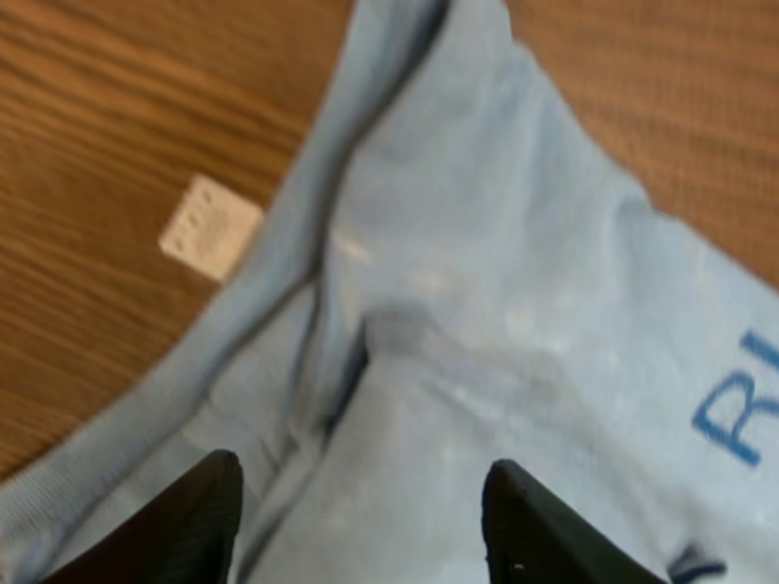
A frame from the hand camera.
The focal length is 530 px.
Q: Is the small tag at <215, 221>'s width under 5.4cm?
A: Yes.
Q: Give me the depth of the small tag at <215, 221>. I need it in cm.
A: About 17cm.
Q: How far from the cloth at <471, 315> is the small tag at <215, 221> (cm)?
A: About 9cm.
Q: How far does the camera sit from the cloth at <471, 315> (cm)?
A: About 17cm.
